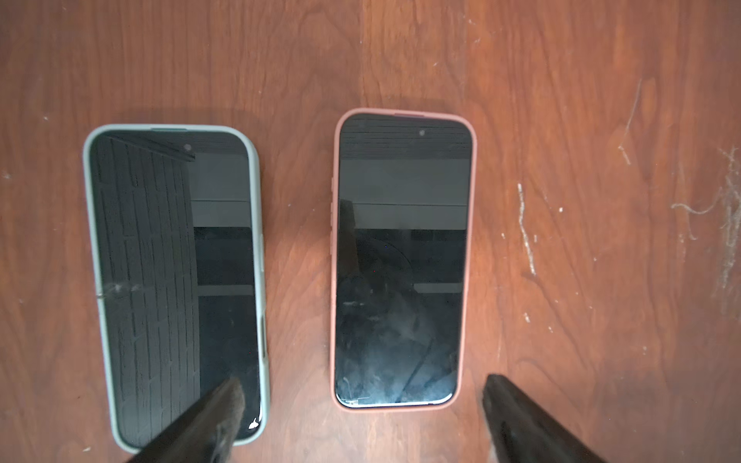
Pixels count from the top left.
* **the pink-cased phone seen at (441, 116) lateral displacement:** 4.0 cm right.
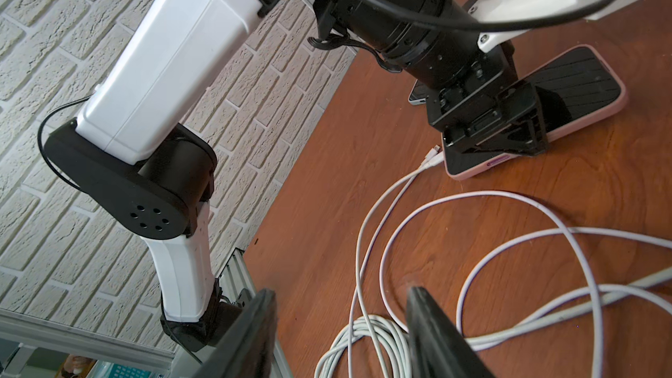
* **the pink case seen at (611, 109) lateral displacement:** 21.2 cm right.
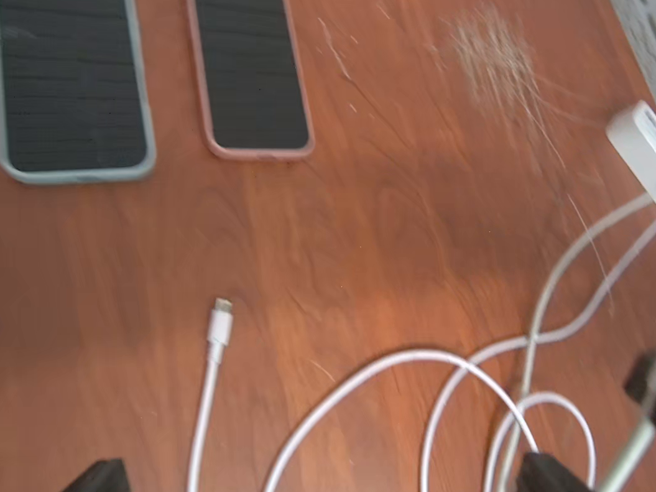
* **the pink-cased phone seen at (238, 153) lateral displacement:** 5.8 cm left.
